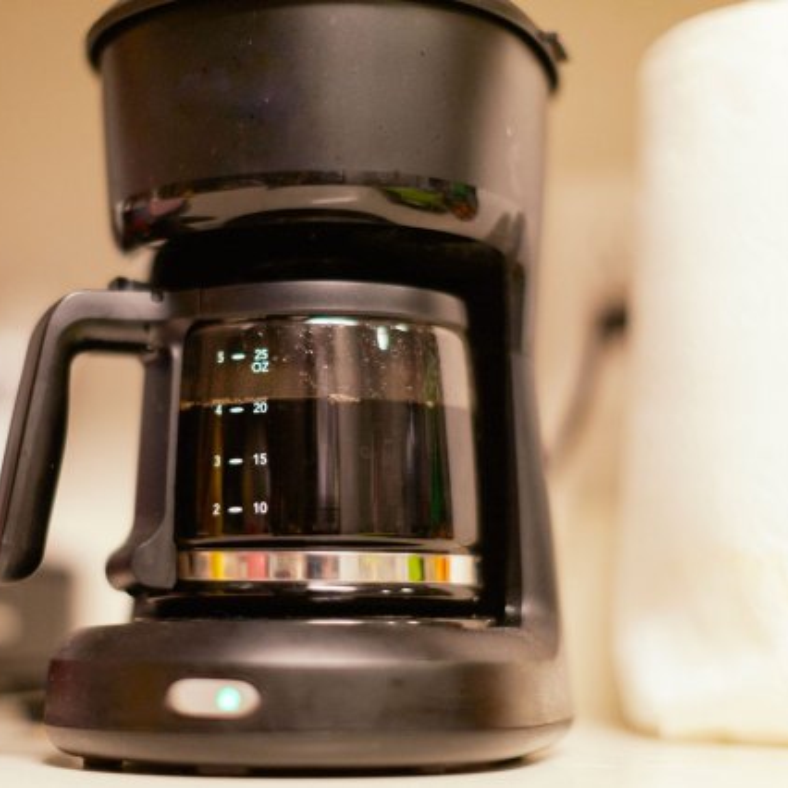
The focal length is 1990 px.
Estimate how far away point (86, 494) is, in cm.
109.4
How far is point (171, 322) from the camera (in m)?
0.720
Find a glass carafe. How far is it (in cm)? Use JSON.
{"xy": [326, 455], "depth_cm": 68.7}
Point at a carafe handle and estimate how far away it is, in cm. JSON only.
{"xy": [52, 413], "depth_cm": 70.6}
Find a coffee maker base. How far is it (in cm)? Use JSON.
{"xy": [306, 694], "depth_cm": 64.7}
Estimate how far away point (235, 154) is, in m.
0.690
